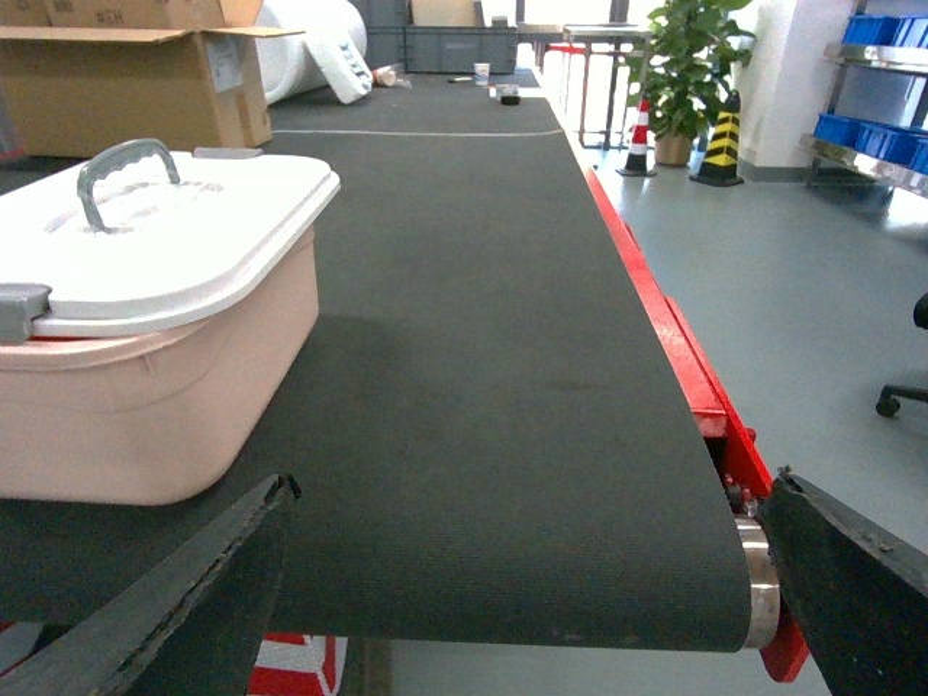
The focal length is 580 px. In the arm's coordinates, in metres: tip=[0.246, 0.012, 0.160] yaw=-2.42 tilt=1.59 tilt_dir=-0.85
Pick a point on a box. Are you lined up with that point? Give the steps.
Box: at (147, 408)
Where the gripper would land if it went straight down: below the image
Gap right in the image ~ -0.196 m
Gap up in the image ~ 0.191 m
Image right, in the arm's axes = (cos(yaw), sin(yaw)) = (cos(-2.42), sin(-2.42)) = (-0.751, -0.661)
Image up, in the arm's axes = (-sin(yaw), cos(yaw)) = (0.661, -0.751)
Move = gap right * image right + gap up * image up = -0.196 * (-0.751, -0.661) + 0.191 * (0.661, -0.751) = (0.273, -0.014) m
Target = tip + move = (0.246, 0.012) + (0.273, -0.014) = (0.519, -0.002) m
Length of the move = sqrt(0.273**2 + (-0.014)**2) = 0.273 m
Lined up (within 0.02 m)? 0.273 >= 0.02, so no
